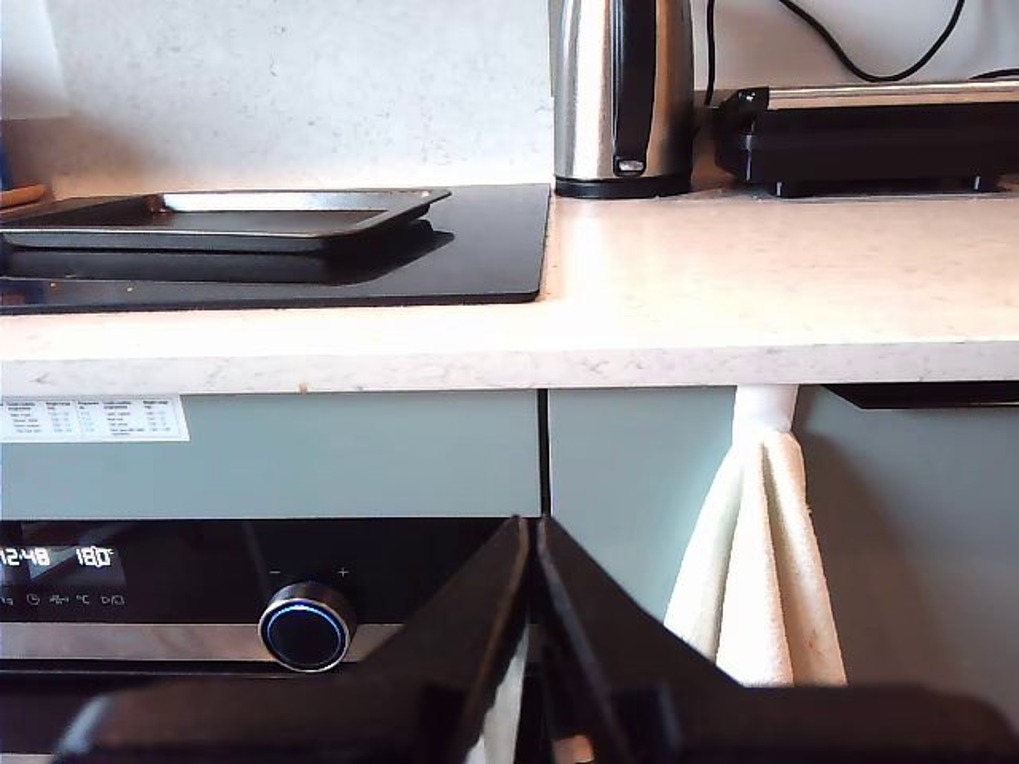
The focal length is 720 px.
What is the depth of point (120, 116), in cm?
96.4
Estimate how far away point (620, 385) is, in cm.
32.1
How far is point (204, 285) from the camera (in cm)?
43.5
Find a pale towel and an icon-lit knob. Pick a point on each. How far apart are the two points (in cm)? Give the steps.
Pale towel: at (749, 604), depth ≈ 32.4 cm
Icon-lit knob: at (306, 627), depth ≈ 40.0 cm
Offset in the image plane ≈ 22.2 cm
Depth offset = 40.0 - 32.4 = 7.6 cm
Distance = sqrt(offset in the image plane^2 + depth offset^2) = sqrt(22.2^2 + 7.6^2) = 23.5 cm
